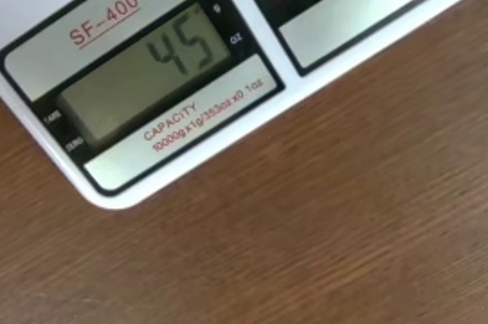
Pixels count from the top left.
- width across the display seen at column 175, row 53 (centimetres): 1.8
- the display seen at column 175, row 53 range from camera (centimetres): 17.6
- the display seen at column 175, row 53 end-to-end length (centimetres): 5.1
